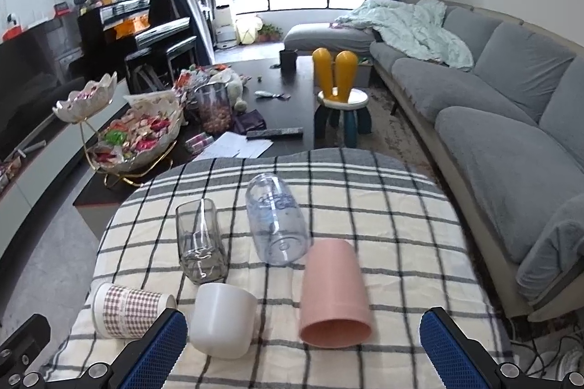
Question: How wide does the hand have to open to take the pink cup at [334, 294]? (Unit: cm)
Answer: 6.7 centimetres

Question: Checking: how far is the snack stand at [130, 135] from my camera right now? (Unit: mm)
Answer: 639 millimetres

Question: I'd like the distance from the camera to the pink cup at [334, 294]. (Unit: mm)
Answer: 260 millimetres

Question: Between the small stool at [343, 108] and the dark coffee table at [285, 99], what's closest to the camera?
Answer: the dark coffee table

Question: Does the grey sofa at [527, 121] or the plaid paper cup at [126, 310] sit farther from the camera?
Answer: the grey sofa

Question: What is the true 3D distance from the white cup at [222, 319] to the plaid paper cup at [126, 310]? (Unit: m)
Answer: 0.116 metres

